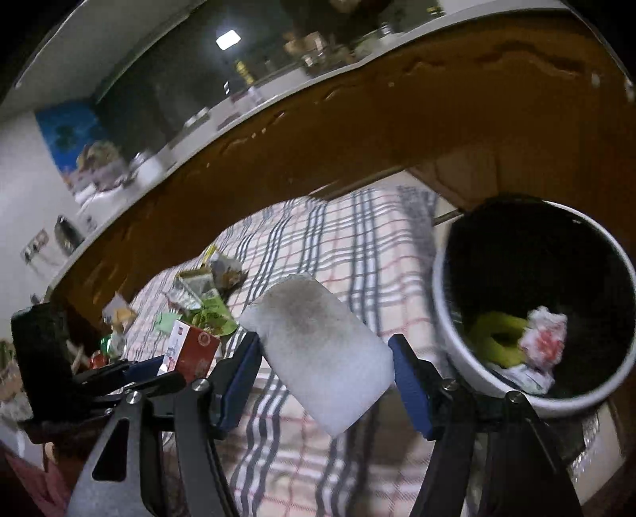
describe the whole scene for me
A two-jaw gripper is in front of a plaid cloth, with a flat white piece between its tips and a pile of wrappers and packaging off to the left. On the right is a round bin with a dark liner and some trash in it. Behind are brown wooden cabinets under a cluttered counter, so it looks like a kitchen.
Checking: how far is the bin seen at (445, 318) from my camera right now? Use millimeters. Reply in plain English.
Seen from the camera, the bin seen at (445, 318) lies at a depth of 145 mm.
Which has the larger depth value, the white sponge seen at (318, 350) or the spot at pixel (390, 162)? Reply in plain English.
Of the white sponge seen at (318, 350) and the spot at pixel (390, 162), the one with the larger depth is the spot at pixel (390, 162).
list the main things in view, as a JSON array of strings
["gripper jaws", "white rounded rectangular piece", "plaid cloth", "pile of wrappers and small packaging", "red and white box", "round bin with dark liner", "wooden cabinet fronts", "countertop", "wall outlet", "colorful picture on wall"]
What depth would a depth sensor at the camera report for the spot at pixel (165, 120)? Use millimeters. Reply in plain English.
In camera coordinates, the spot at pixel (165, 120) has a depth of 1561 mm.
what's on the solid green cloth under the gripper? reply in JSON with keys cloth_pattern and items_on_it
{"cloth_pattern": "plaid, light with dark and reddish lines, not solid green", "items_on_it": ["wrappers", "small packaging", "red and white box"]}
